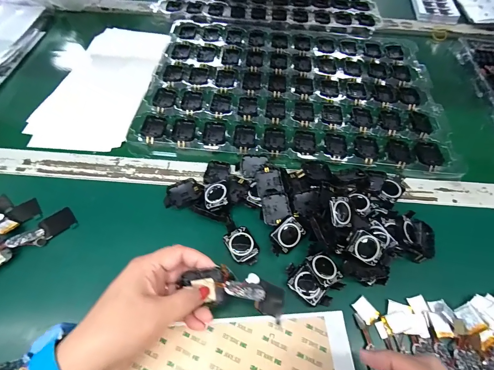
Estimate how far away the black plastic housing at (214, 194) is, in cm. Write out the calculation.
Edges: (215, 182), (215, 209)
True size ~ 3.4 cm
Size in pixels = 209 - 182 = 27 px
Focal length ~ 270 px
Depth = focal length * true size / size in pixels = 270 * 3.4 / 27 = 34.0 cm
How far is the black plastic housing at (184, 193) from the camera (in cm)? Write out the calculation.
Edges: (163, 200), (204, 188)
True size ~ 5.6 cm
Size in pixels = sqrt((204 - 163)**2 + (200 - 188)**2) = 43 px
Depth = focal length * true size / size in pixels = 270 * 5.6 / 43 = 35.2 cm
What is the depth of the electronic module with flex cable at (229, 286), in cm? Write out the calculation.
Edges: (180, 275), (284, 303)
True size ~ 9.8 cm
Size in pixels = sqrt((284 - 180)**2 + (303 - 275)**2) = 108 px
Depth = focal length * true size / size in pixels = 270 * 9.8 / 108 = 24.5 cm
